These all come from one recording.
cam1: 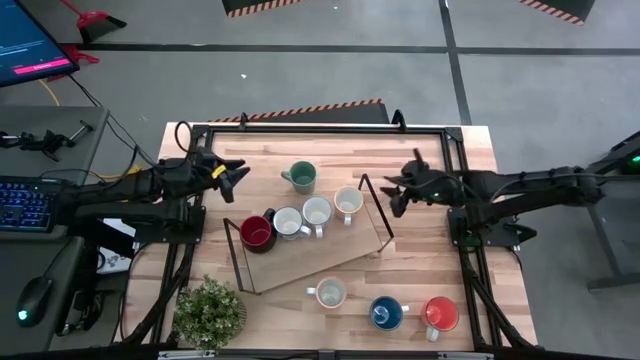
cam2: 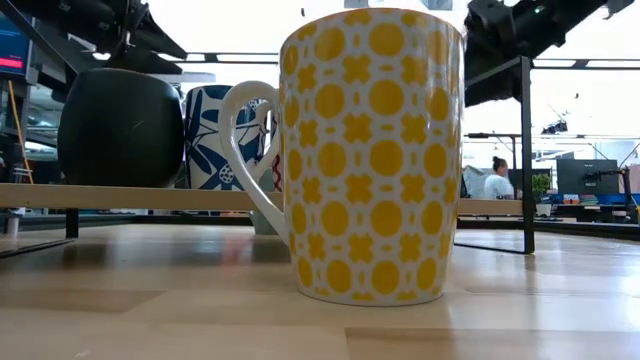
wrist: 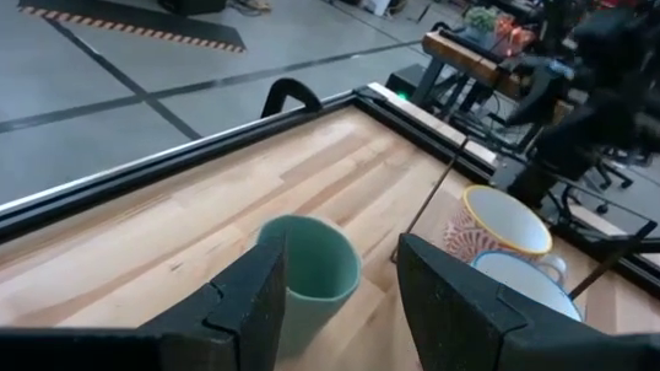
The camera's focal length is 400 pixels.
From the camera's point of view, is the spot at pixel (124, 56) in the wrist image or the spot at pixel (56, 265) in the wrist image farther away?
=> The spot at pixel (124, 56) in the wrist image.
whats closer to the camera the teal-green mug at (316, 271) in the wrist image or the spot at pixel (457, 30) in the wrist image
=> That would be the teal-green mug at (316, 271) in the wrist image.
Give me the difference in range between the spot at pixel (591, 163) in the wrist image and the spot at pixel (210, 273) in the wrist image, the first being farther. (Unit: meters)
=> The spot at pixel (591, 163) in the wrist image is farther by 0.24 metres.
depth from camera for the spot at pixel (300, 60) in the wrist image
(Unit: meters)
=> 3.44 metres or so.
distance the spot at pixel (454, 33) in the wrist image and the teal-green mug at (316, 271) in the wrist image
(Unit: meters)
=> Just about 1.74 metres.
